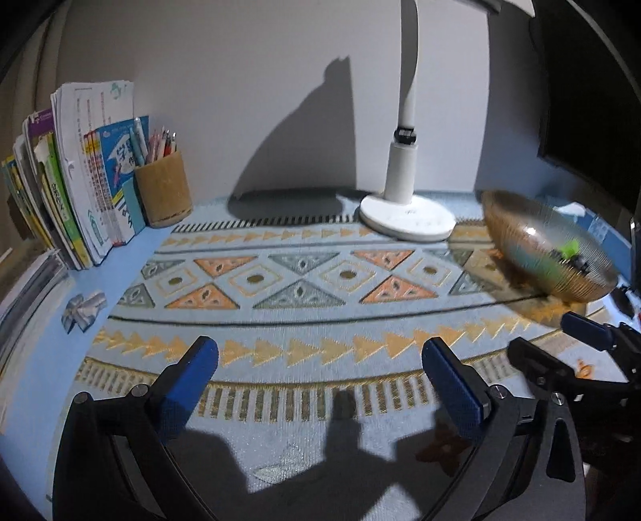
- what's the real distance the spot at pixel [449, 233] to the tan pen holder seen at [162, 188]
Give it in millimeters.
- 462 millimeters
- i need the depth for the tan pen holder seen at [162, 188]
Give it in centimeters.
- 34.3 centimeters
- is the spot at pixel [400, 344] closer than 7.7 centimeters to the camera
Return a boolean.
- false
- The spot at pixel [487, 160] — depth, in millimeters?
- 404 millimeters
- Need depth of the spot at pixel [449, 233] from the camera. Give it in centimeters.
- 32.1 centimeters
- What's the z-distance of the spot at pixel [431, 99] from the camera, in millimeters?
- 340 millimeters
